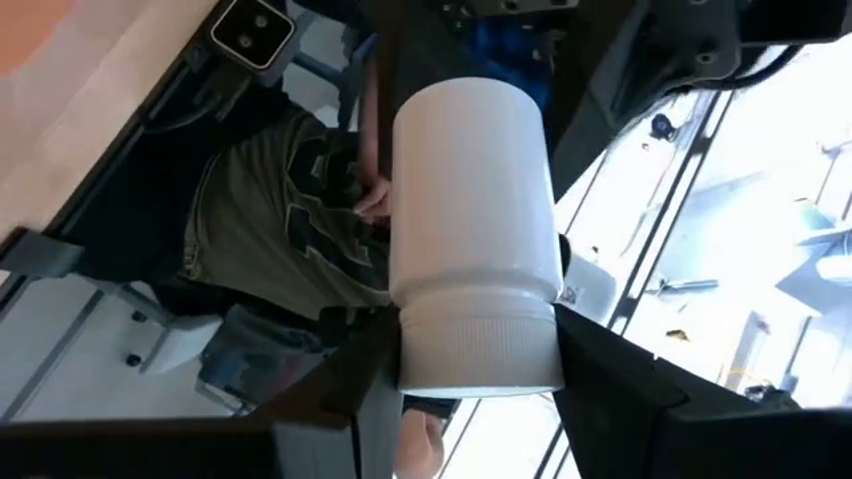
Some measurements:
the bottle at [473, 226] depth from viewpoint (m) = 0.092
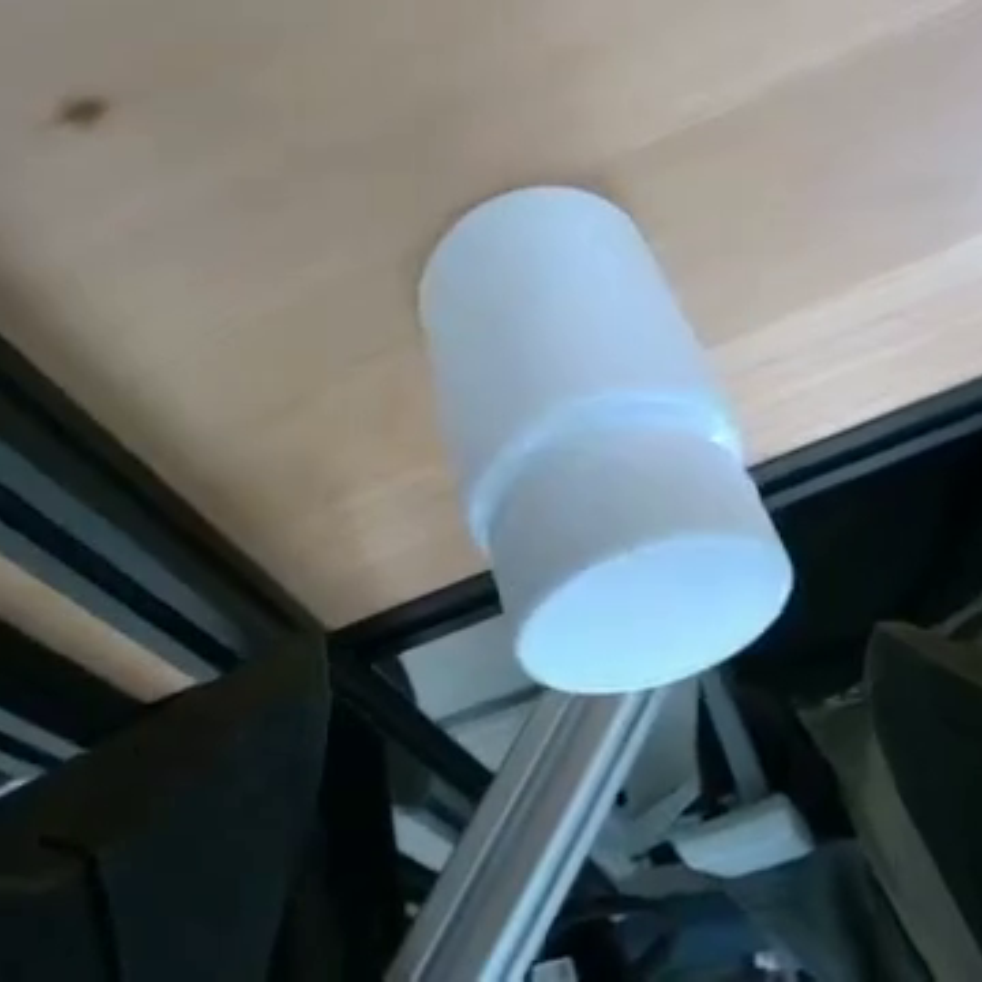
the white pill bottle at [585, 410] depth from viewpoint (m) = 0.119
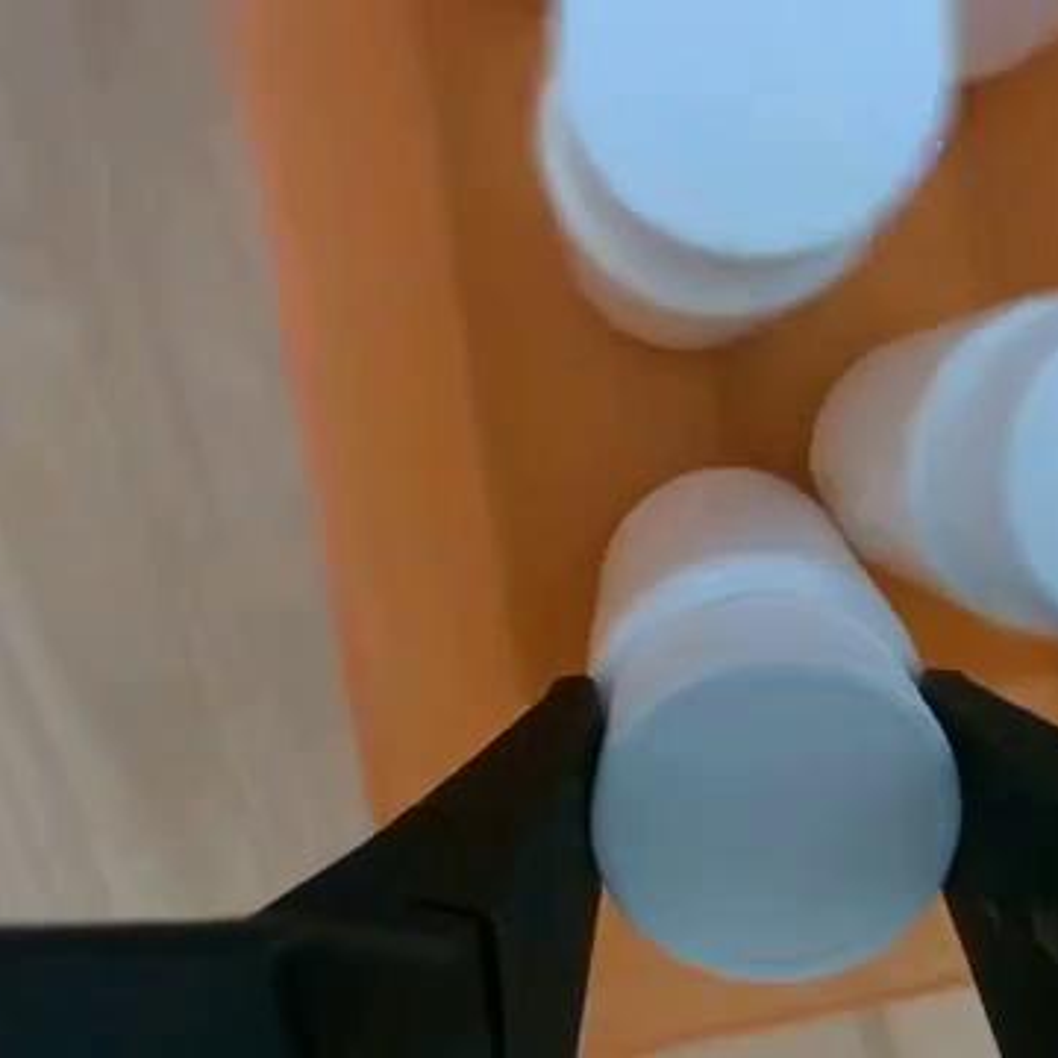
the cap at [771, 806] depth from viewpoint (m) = 0.084
